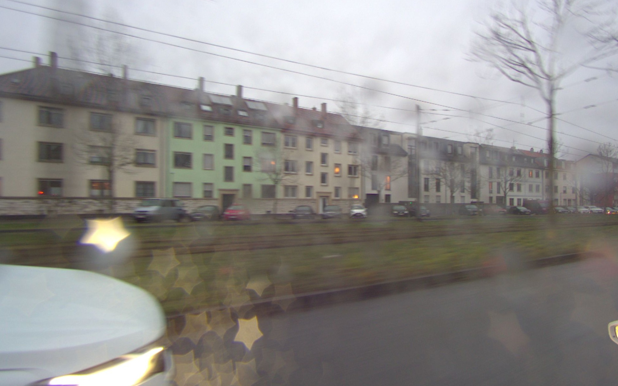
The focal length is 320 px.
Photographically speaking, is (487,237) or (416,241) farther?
(487,237)

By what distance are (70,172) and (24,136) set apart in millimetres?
4346

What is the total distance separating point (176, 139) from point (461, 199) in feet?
162

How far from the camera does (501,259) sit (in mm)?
7194

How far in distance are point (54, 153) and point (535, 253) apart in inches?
1541

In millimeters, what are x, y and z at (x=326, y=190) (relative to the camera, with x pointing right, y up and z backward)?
(2397, 377, -43999)

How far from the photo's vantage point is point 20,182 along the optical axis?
28325mm

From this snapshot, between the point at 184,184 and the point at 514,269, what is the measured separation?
110 feet

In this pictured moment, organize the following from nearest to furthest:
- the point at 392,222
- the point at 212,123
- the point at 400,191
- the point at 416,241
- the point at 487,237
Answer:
the point at 416,241
the point at 487,237
the point at 392,222
the point at 212,123
the point at 400,191

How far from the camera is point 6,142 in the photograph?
2794 cm

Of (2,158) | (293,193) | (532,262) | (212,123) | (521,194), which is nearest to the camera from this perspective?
(532,262)

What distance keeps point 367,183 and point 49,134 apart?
37.3 metres

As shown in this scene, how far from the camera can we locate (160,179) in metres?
33.9

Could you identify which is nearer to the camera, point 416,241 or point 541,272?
point 541,272

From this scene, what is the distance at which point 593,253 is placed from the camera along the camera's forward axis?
886 centimetres

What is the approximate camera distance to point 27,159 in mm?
28590

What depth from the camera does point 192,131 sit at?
117ft

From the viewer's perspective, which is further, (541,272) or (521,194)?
(521,194)

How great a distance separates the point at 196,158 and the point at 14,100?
15.6m

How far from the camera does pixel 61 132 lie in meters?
29.8

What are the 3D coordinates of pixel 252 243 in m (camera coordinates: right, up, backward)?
(-1.65, -1.43, -9.50)

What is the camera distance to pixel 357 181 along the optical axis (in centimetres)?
4682

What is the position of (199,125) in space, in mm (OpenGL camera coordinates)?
(-12123, 7146, -35922)
